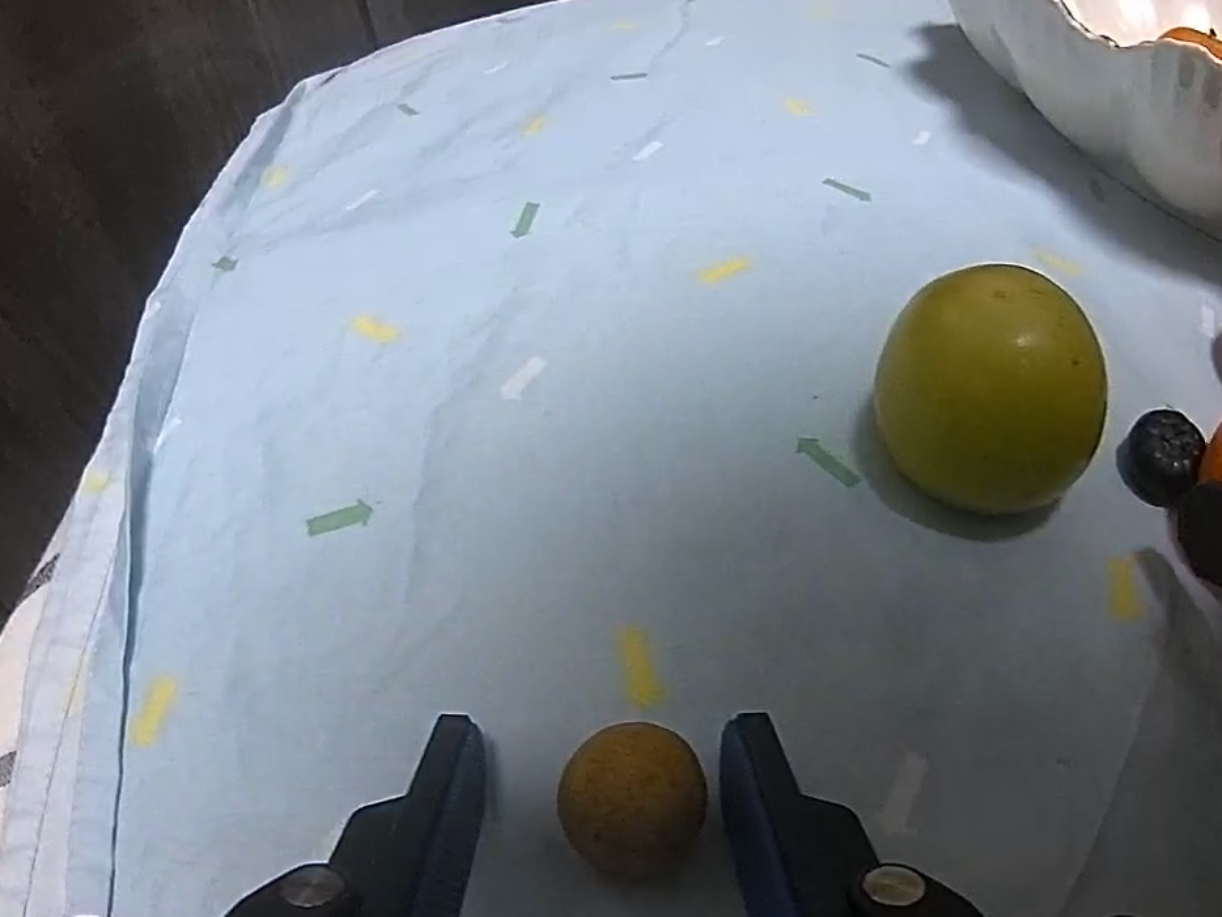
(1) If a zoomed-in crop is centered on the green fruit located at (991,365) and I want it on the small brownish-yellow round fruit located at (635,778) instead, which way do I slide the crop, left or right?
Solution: left
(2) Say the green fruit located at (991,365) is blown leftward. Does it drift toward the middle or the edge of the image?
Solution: the middle
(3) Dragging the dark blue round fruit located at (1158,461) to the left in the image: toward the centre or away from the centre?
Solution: toward the centre
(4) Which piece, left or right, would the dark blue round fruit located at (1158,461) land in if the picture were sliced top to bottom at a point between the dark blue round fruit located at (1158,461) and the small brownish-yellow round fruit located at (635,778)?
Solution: right
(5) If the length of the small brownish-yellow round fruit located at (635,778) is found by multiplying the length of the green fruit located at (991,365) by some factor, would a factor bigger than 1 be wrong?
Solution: yes
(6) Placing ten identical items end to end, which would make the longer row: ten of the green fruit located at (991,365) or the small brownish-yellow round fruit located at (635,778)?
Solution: the green fruit
